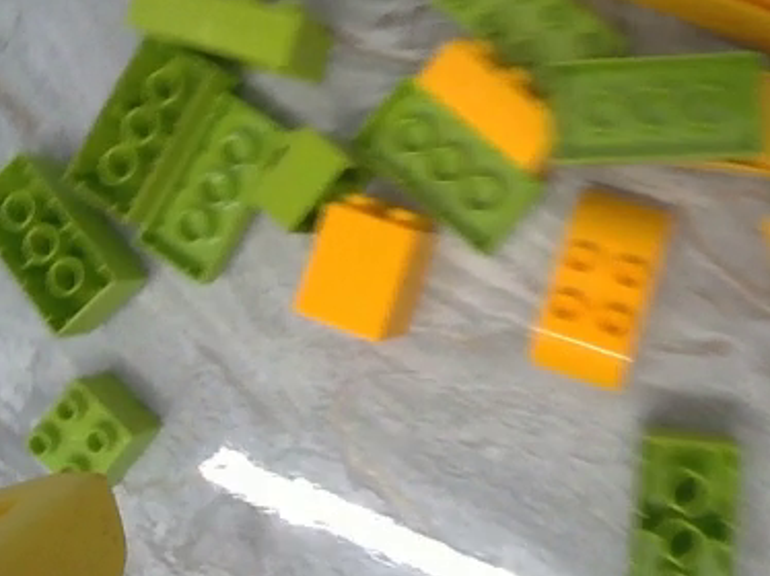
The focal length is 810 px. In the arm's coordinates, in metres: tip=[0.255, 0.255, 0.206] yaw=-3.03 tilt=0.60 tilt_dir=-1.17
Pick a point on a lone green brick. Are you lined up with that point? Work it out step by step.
Lone green brick: at (686, 537)
Spot straight below the gripper: (612, 375)
Error right in the image ≈ 0.022 m
Error up in the image ≈ -0.050 m
Image right, in the arm's axes = (cos(yaw), sin(yaw)) = (cos(-3.03), sin(-3.03)) = (-0.994, -0.111)
Image up, in the arm's axes = (-sin(yaw), cos(yaw)) = (0.111, -0.994)
Move = error right · image right + error up · image up = 0.022 · (-0.994, -0.111) + (-0.050) · (0.111, -0.994) = (-0.027, 0.047) m
Target = tip + move = (0.255, 0.255) + (-0.027, 0.047) = (0.228, 0.302) m
Length of the move = √((-0.027)² + 0.047²) = 0.054 m
Lined up (within 0.02 m)? 0.054 ≥ 0.02, so no
